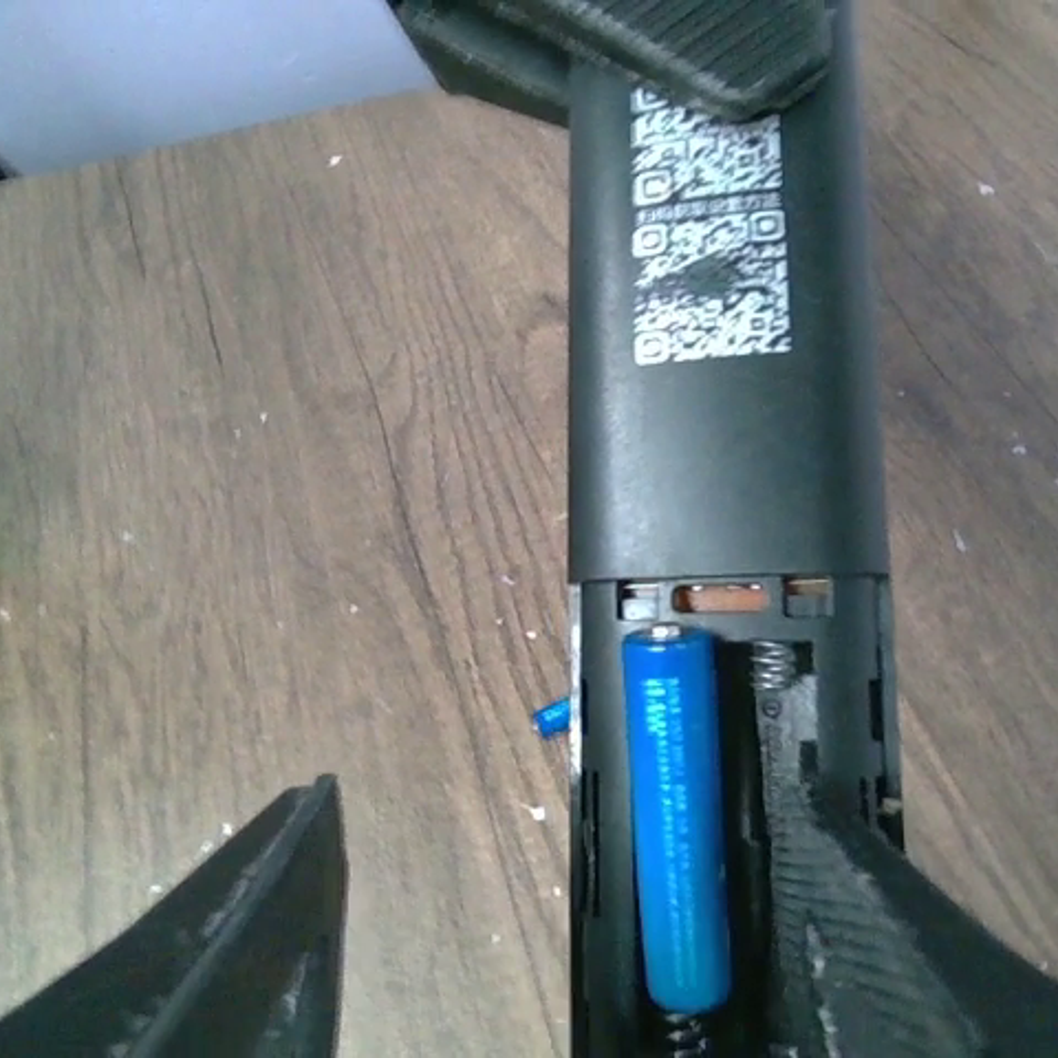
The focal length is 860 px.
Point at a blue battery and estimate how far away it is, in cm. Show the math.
Position in the image: (671, 688)
Opposite edges: (666, 624), (691, 1016)
Size in the image = √((691 - 666)² + (1016 - 624)²) = 393 px
Actual size ≈ 4.2 cm
Distance = focal length × actual size / size in the image = 860 × 4.2 / 393 = 9.2 cm
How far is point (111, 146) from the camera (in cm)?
56.8
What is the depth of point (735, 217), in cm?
10.7
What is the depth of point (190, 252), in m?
0.460
